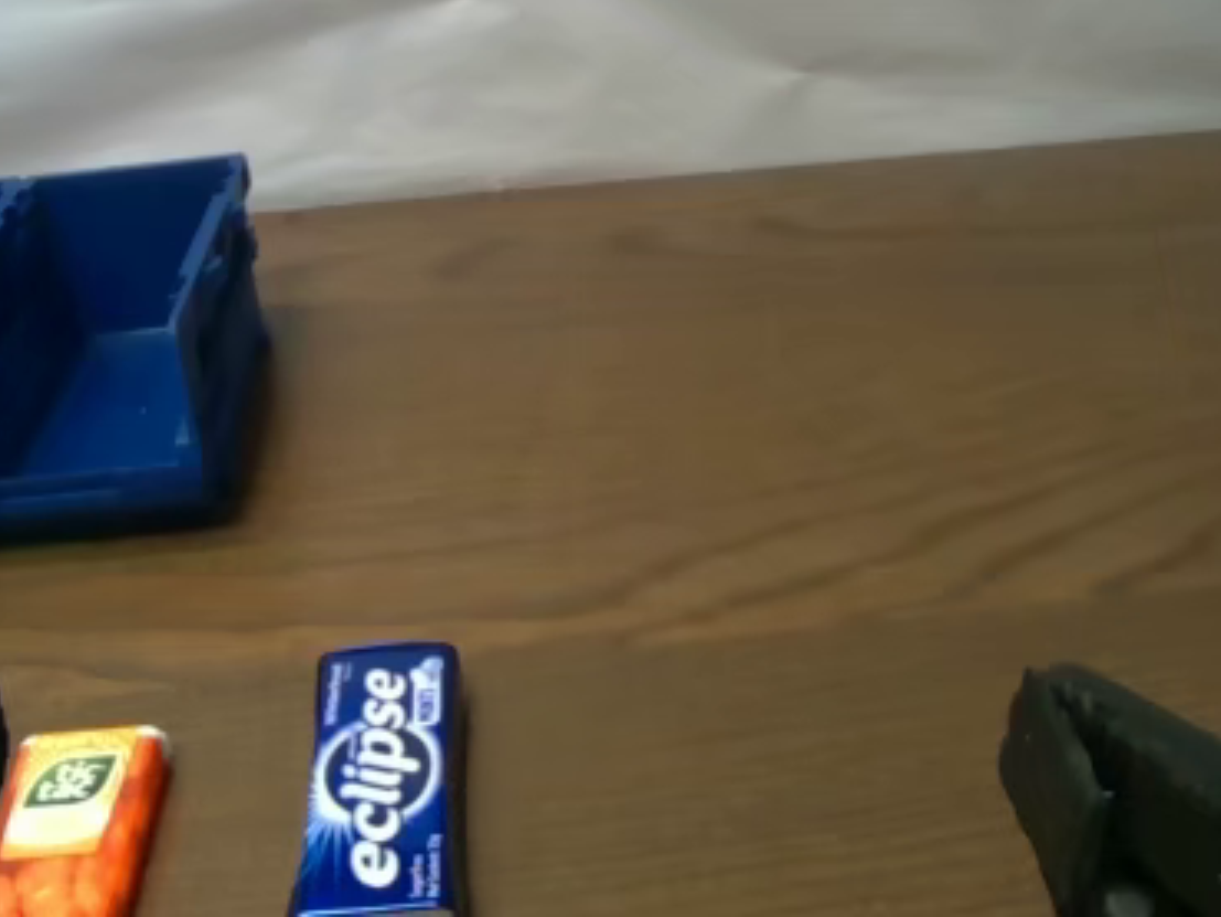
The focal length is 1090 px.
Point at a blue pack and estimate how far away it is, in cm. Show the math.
Pixel: (382, 862)
Endpoints: (312, 779), (461, 779)
Size in pixels = 461 - 312 = 149 px
Physical size ~ 3.6 cm
Distance from the camera = focal length * physical size / size in pixels = 1090 * 3.6 / 149 = 26.3 cm
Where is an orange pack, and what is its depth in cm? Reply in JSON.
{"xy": [67, 835], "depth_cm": 26.0}
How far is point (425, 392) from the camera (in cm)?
44.7
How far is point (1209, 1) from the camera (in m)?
0.576
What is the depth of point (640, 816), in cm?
27.3
